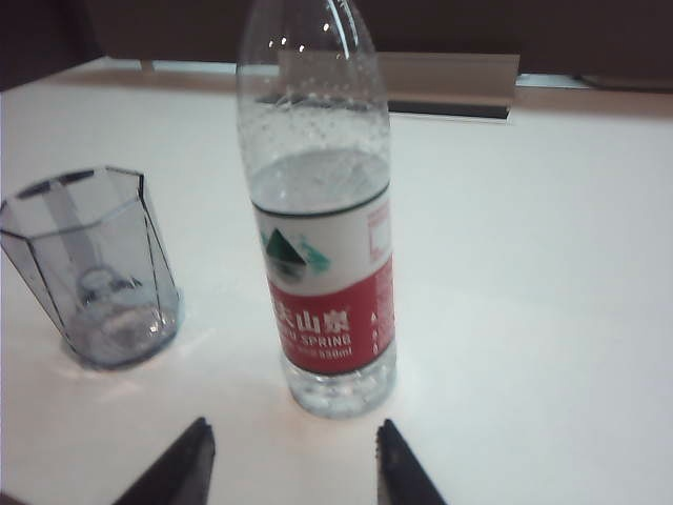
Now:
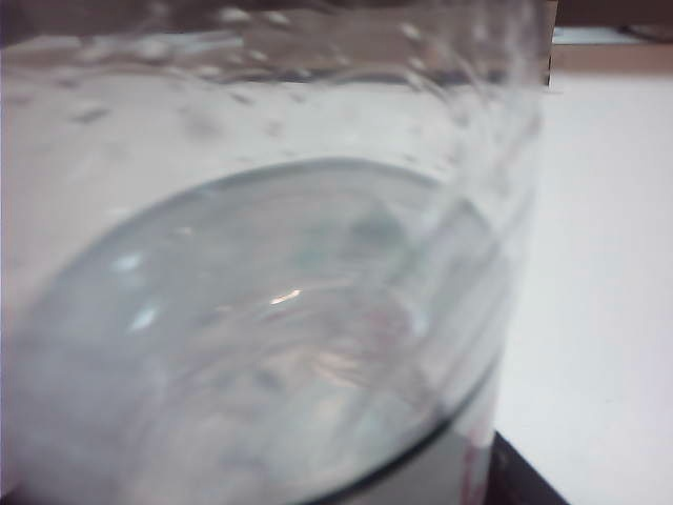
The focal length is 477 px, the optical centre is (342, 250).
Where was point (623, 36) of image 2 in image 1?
[573, 84]
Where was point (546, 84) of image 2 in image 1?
[504, 120]
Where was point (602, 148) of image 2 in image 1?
[529, 166]
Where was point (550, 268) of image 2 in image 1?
[474, 234]
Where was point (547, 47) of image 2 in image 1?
[511, 92]
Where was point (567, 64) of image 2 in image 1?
[525, 102]
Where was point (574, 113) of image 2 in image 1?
[518, 141]
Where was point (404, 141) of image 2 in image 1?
[395, 155]
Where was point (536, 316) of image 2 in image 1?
[459, 257]
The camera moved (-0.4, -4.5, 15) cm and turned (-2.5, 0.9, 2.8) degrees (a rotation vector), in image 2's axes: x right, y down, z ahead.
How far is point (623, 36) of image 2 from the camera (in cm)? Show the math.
In image 1: (573, 84)
Lens distortion: small
Without the rotation = (573, 84) rotated by (2.5, -0.9, -2.8) degrees = (559, 51)
Shift in x = 559 - 623 = -64 px
Pixels from centre = 559 - 342 = 217 px
Depth = (focal length * move right - pixels from centre * move ahead) / shift = (477 * (-0.4) - 217 * 15) / (-64) = (-190.8 - 3255) / (-64) = -3445.8 / (-64) = 53.8 cm
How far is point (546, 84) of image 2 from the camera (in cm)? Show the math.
In image 1: (504, 120)
Lens distortion: small
Without the rotation = (504, 120) rotated by (2.5, -0.9, -2.8) degrees = (491, 90)
Shift in x = 491 - 546 = -55 px
Pixels from centre = 491 - 342 = 149 px
Depth = (focal length * move right - pixels from centre * move ahead) / shift = (477 * (-0.4) - 149 * 15) / (-55) = (-190.8 - 2235) / (-55) = -2425.8 / (-55) = 44.1 cm
